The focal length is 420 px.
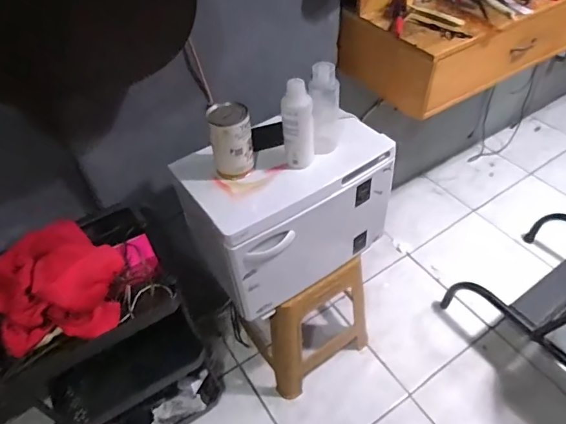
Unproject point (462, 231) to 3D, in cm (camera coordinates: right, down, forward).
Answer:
(76.4, 8.1, 179.9)

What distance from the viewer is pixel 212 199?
85.9cm

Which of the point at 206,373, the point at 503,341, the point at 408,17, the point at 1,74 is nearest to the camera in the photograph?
the point at 1,74

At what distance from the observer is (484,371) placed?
1340 mm

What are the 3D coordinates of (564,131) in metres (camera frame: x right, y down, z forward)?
(1.432, -0.409, 2.156)

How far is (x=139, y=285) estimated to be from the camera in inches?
36.26

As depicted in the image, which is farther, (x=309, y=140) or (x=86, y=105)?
(x=309, y=140)

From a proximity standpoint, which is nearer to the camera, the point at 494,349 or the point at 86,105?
the point at 86,105

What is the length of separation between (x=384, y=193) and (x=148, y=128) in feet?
1.88

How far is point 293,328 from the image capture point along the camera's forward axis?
1.14m

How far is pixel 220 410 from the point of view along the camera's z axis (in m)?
1.31

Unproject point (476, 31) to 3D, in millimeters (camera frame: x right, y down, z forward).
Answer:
(465, -432, 1017)

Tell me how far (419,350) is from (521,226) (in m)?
0.77

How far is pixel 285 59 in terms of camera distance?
1.10 metres

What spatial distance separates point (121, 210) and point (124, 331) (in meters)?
0.28

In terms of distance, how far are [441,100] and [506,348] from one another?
2.762 feet

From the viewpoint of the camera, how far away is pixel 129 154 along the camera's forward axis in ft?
3.10

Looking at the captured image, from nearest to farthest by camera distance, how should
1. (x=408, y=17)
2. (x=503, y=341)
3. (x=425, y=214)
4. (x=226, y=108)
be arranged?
(x=226, y=108) < (x=408, y=17) < (x=503, y=341) < (x=425, y=214)

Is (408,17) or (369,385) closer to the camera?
(408,17)

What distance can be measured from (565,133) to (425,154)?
83.1cm

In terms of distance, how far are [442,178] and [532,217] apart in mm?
404

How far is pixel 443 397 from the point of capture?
4.265 ft

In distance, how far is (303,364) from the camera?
126.1cm
